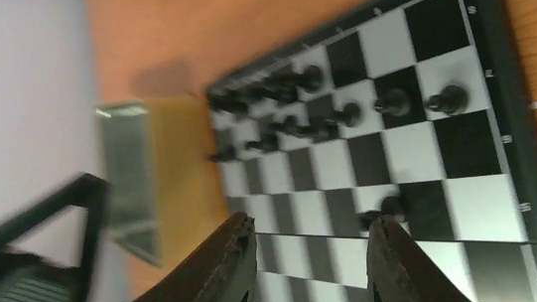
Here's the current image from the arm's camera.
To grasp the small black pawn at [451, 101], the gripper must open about 0.5 inches.
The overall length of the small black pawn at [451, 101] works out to 0.7 inches.
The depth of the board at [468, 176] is 7.6 inches.
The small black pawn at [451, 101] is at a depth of 7.5 inches.
